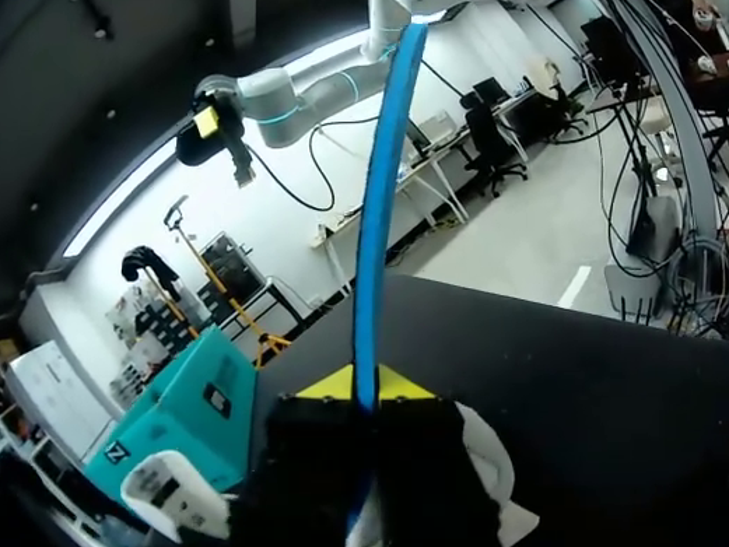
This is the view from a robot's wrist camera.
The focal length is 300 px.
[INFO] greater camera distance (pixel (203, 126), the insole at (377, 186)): Pixel (203, 126)
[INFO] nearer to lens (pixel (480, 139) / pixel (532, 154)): Pixel (480, 139)
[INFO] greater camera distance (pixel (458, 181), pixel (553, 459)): Pixel (458, 181)
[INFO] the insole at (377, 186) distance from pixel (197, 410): 0.4 metres
